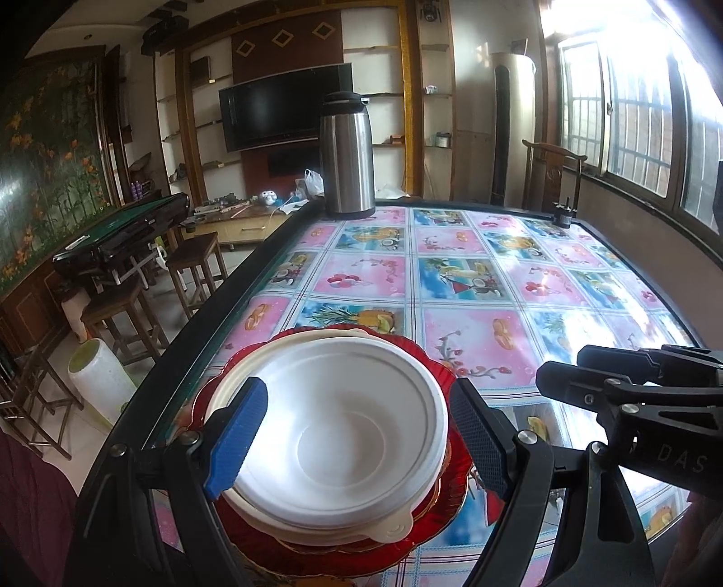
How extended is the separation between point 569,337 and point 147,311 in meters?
1.694

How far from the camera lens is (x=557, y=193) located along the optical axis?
1.327 metres

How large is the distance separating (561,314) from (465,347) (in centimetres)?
17.0

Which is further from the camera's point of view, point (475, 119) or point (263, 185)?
point (263, 185)

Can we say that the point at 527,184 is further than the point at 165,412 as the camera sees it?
Yes

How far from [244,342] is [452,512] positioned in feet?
0.862

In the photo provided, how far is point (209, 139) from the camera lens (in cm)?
212.3

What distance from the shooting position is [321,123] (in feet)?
1.713

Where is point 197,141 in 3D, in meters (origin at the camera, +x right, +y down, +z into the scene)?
(-1.651, -1.689, 2.126)

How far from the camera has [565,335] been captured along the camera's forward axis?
0.276m

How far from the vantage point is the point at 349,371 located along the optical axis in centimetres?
19.1

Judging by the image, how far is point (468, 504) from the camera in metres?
0.150

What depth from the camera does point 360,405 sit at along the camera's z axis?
18.8 cm

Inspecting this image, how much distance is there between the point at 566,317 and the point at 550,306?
0.030m

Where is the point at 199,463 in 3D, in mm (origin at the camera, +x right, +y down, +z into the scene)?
(-47, 46, 62)

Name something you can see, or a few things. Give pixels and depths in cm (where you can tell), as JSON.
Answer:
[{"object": "table", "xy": [475, 280], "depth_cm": 38.6}, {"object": "white bucket", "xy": [102, 379]}, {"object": "steel thermos", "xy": [347, 154], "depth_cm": 55.5}]

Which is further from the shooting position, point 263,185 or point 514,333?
point 263,185

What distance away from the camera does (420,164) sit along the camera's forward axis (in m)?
2.125
